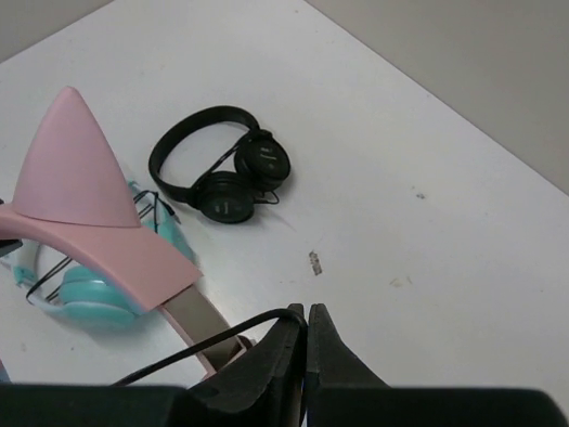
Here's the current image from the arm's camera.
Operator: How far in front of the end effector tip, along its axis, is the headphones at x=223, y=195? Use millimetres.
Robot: The headphones at x=223, y=195 is 281 millimetres ahead.
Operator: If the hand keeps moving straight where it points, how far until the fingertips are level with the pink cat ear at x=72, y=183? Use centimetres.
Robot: Roughly 2.8 centimetres ahead of the tips.
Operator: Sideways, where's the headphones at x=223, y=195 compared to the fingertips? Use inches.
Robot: Maybe 4.3 inches left.
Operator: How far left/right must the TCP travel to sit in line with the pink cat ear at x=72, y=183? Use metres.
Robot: Roughly 0.079 metres left for the pink cat ear at x=72, y=183.
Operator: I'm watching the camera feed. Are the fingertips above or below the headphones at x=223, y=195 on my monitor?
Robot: In the picture, the fingertips are below the headphones at x=223, y=195.
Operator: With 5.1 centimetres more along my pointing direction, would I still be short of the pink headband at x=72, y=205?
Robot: no
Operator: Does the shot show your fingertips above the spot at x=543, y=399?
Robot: Yes.
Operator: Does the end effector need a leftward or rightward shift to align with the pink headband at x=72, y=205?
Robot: Pretty sure it's left.
